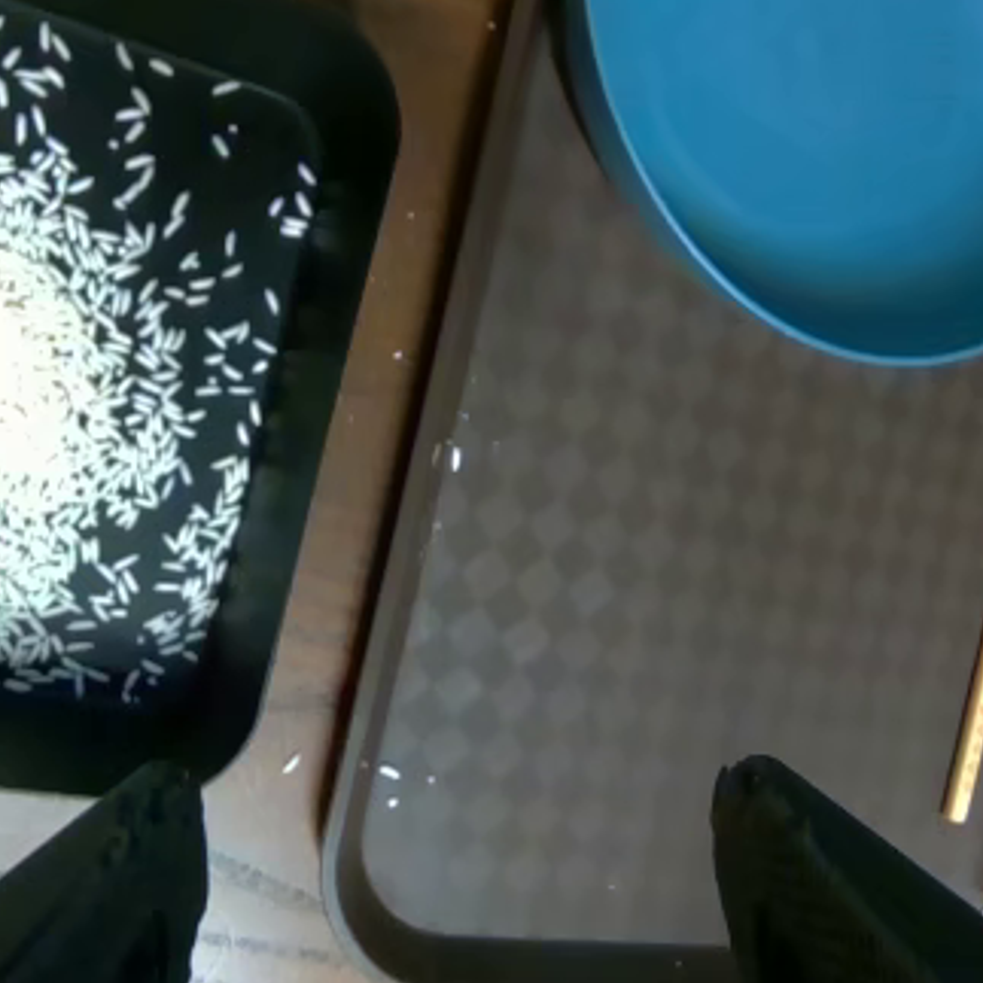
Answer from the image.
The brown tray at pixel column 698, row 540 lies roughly 23 centimetres from the fingertips.
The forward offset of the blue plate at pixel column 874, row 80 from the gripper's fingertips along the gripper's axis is 27 centimetres.
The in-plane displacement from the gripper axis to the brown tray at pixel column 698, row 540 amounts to 8 centimetres right and 9 centimetres down.
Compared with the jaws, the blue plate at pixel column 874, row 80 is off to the right.
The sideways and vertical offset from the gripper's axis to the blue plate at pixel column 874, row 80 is 14 centimetres right and 4 centimetres up.
